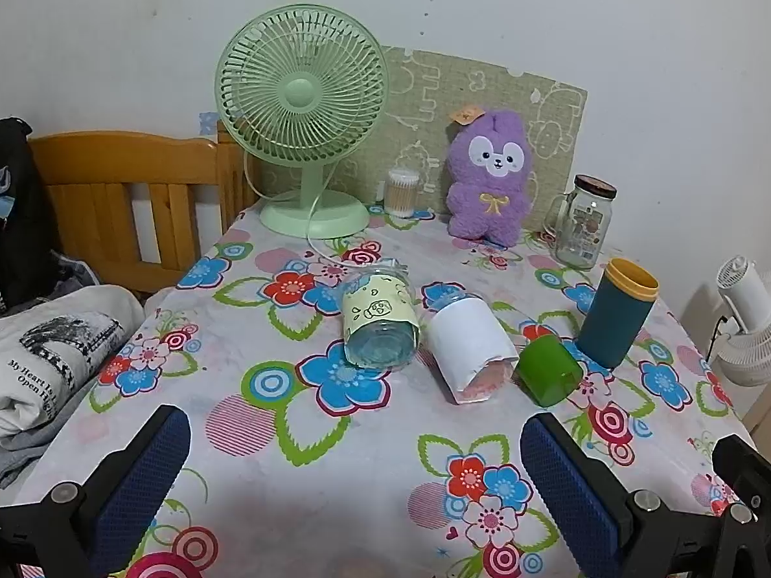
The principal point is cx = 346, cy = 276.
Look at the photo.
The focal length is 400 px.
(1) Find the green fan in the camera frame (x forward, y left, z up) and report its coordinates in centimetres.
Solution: 41.0, 5.7, 25.5
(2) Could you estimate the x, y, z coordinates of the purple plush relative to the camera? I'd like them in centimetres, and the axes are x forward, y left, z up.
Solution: 56.3, -21.2, 20.7
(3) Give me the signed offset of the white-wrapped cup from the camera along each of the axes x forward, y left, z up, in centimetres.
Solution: 29.6, -9.5, -4.7
